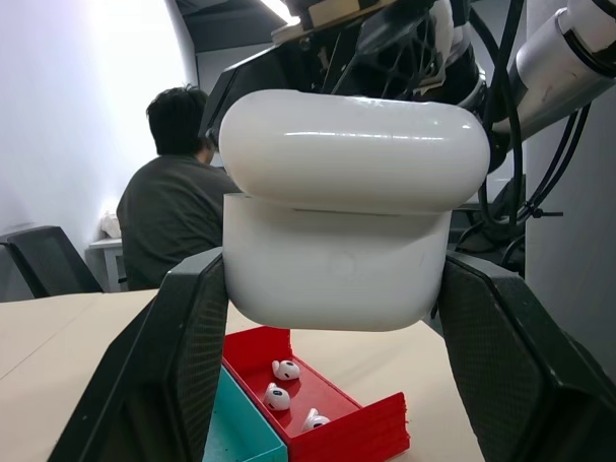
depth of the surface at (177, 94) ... 101.0 centimetres
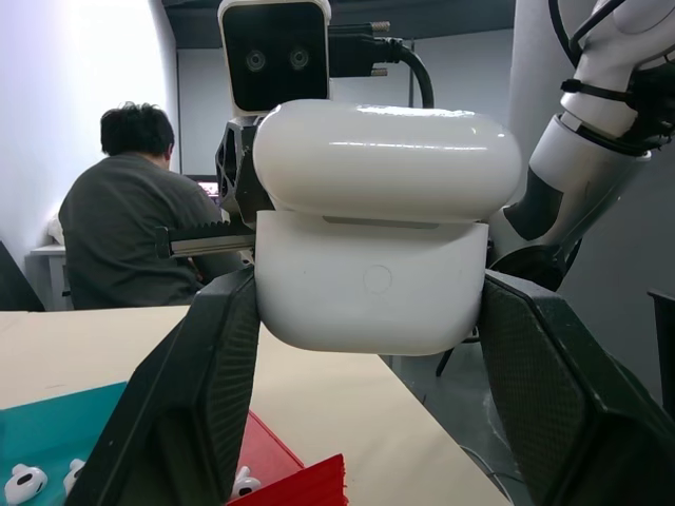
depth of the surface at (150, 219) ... 99.0 centimetres
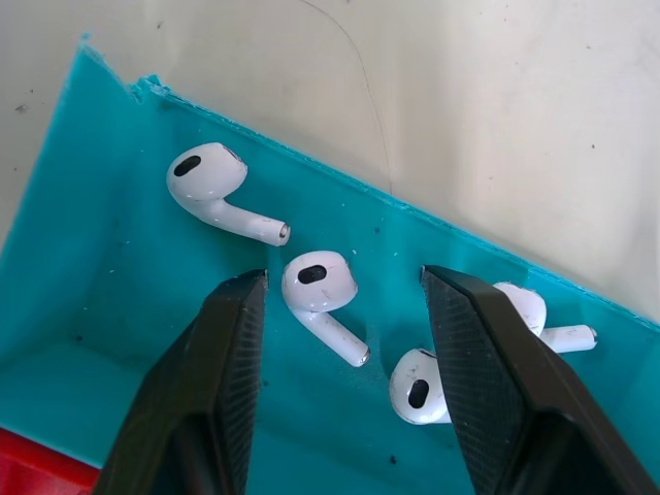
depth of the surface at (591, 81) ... 11.7 centimetres
